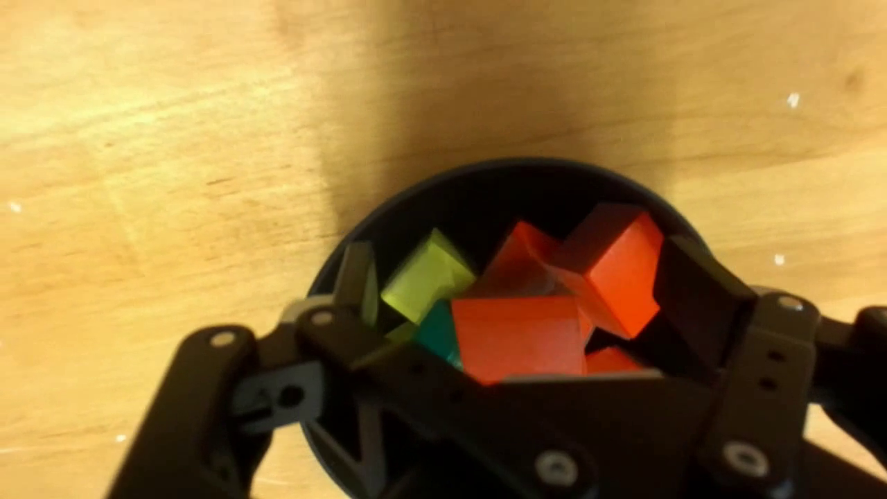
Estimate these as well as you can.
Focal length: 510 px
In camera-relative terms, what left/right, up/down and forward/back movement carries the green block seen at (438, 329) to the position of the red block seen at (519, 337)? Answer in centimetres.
right: 3.0 cm; down: 0.0 cm; back: 1.9 cm
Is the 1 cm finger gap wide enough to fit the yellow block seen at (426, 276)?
no
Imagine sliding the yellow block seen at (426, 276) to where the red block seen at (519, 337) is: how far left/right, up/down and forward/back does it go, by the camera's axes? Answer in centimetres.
right: 3.5 cm; down: 2.1 cm; back: 2.9 cm
